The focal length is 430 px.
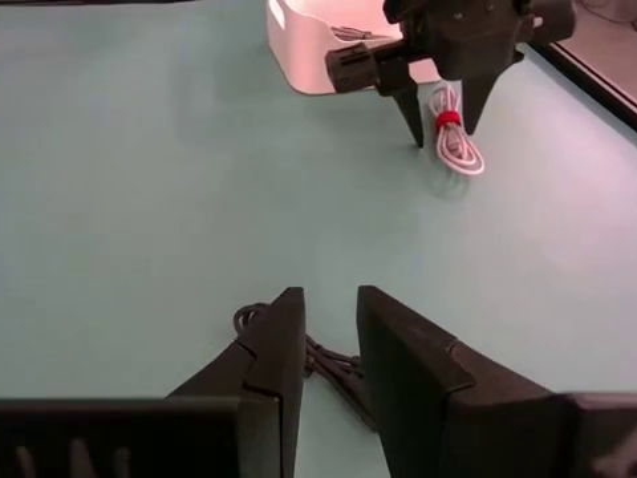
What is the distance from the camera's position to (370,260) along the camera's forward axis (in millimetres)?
304

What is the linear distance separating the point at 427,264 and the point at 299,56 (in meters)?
0.231

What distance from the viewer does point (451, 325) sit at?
279 millimetres

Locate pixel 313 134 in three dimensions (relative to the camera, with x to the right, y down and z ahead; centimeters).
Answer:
(-0.5, -9.4, 38.9)

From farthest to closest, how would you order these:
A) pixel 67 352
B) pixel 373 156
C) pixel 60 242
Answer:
pixel 373 156
pixel 60 242
pixel 67 352

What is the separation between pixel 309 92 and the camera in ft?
1.400

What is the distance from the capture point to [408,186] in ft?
1.176

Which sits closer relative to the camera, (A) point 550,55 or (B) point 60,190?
(B) point 60,190

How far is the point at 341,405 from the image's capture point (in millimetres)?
237

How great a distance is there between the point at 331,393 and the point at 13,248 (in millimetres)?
227

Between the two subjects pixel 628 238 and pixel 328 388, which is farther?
pixel 628 238

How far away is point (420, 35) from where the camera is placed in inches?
12.37

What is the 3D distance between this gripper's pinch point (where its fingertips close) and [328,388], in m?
0.148

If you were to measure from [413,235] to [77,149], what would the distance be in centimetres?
27.9

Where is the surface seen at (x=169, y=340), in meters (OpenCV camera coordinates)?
(-0.088, 0.059, 0.249)

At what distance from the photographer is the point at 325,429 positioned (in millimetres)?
229

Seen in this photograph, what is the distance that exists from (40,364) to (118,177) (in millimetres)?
154

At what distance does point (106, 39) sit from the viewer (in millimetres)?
462

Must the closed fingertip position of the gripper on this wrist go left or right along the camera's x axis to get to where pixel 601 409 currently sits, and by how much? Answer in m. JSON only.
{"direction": "right", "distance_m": 0.019}

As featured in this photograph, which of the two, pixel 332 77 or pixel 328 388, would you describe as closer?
pixel 328 388

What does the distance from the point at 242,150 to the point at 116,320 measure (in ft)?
0.579

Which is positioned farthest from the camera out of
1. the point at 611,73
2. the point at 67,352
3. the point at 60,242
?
the point at 611,73

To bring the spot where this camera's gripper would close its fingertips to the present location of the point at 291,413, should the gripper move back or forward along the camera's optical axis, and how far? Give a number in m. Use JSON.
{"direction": "back", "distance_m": 0.037}

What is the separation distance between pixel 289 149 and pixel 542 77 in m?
0.325

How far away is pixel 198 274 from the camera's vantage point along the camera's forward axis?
0.281 m

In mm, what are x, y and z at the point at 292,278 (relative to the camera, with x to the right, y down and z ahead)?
(-18, 26, 287)

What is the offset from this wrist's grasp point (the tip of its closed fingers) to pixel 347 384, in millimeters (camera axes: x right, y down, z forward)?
(10, 60, 123)
